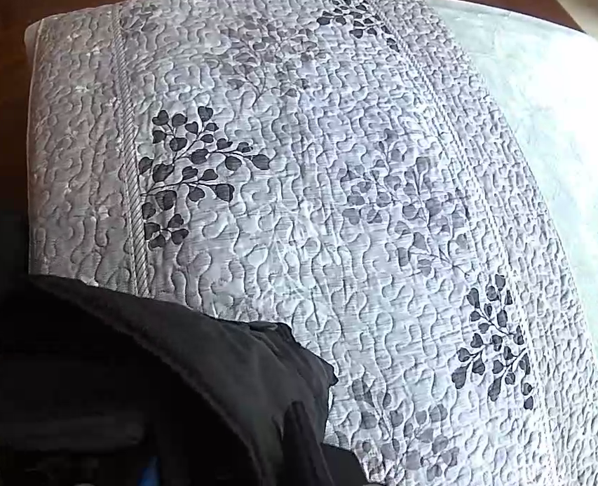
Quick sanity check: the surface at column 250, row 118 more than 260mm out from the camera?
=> Yes
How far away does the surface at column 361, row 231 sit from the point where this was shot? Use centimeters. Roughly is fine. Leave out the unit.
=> 54
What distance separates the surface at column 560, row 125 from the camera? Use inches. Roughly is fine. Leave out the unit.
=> 30
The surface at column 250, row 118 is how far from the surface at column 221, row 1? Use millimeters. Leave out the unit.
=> 284
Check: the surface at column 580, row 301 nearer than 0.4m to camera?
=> No
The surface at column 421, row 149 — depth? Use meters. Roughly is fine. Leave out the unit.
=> 0.61
